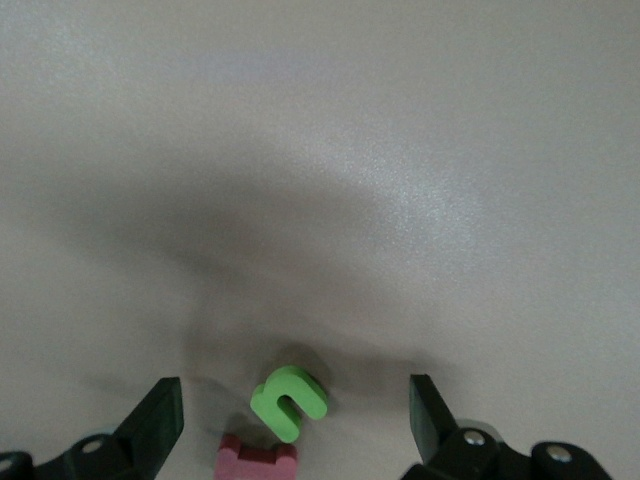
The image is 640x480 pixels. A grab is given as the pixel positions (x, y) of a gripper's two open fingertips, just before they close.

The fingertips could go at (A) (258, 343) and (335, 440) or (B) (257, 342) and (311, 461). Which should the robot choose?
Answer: A

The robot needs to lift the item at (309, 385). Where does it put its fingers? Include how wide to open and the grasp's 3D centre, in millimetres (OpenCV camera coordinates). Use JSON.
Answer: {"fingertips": [[225, 338], [344, 461]], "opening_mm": 68, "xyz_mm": [-14, 62, 150]}

